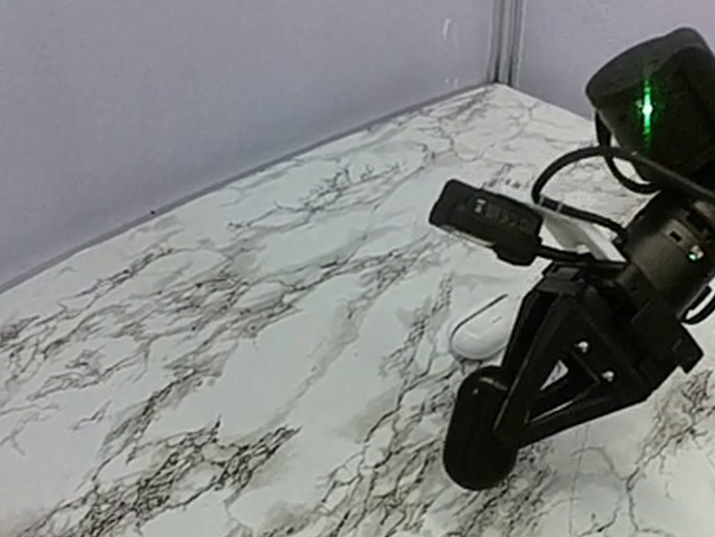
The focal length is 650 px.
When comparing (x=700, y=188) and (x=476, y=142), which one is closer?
(x=700, y=188)

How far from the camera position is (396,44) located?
2.568 ft

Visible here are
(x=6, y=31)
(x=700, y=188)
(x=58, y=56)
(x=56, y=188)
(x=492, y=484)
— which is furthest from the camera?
(x=56, y=188)

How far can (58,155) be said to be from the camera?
58.0 centimetres

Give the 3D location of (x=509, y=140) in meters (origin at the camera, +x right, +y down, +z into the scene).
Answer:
(0.177, -0.152, 0.735)

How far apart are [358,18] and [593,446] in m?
0.56

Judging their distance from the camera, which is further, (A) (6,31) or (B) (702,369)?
(A) (6,31)

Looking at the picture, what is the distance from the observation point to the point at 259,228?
61.4 centimetres

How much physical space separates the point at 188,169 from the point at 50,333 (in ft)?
0.81

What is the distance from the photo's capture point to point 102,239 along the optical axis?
2.076 ft

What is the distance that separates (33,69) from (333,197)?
12.65 inches

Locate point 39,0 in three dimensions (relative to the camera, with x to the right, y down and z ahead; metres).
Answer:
(-0.288, -0.239, 0.501)

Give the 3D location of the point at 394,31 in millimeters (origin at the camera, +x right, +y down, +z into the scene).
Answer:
(42, -296, 770)

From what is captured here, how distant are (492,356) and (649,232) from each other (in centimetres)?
18.0

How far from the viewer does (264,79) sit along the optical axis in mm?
691

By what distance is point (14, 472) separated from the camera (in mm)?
400

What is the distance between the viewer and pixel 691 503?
0.35m

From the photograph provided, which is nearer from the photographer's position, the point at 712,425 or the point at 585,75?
the point at 712,425

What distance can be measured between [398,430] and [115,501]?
19.3cm

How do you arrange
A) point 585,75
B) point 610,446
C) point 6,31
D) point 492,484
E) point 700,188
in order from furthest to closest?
1. point 585,75
2. point 6,31
3. point 610,446
4. point 492,484
5. point 700,188

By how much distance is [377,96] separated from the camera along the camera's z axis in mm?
803

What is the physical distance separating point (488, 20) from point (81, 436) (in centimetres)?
74.8

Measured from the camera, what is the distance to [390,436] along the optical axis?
0.41m
